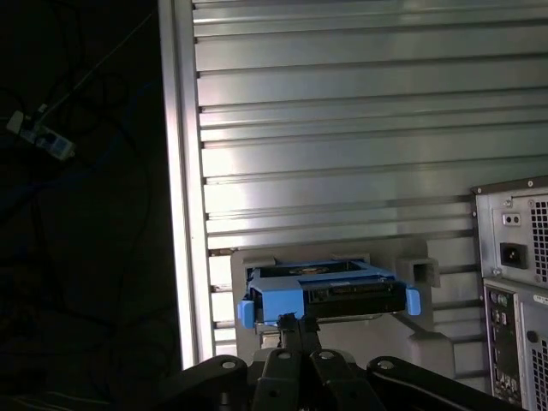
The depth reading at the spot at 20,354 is 115.2 centimeters.
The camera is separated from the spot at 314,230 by 37.6 centimeters.
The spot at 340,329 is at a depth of 36.5 centimeters.
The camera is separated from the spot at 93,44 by 119.3 centimeters.
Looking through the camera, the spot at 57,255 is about 116.1 centimeters away.
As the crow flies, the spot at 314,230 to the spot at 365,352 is 14.3 centimeters.
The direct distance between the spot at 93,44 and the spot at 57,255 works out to 75.4 centimeters.
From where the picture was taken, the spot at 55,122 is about 117.2 centimeters away.
